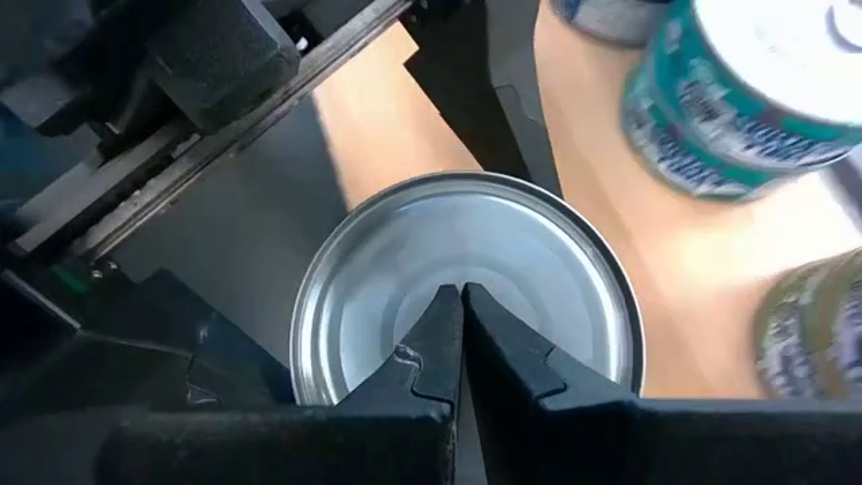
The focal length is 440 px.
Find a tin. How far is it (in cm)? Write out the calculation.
Position in the image: (455, 228)
Opposite edges: (299, 292), (626, 278)
Apparent size = sqrt((626 - 299)^2 + (292 - 278)^2) = 327 px
Physical size ≈ 8.9 cm
Distance = focal length * physical size / apparent size = 440 * 8.9 / 327 = 12.0 cm
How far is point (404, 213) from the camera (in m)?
0.126
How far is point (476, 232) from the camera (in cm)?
12.5
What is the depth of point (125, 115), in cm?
8.5
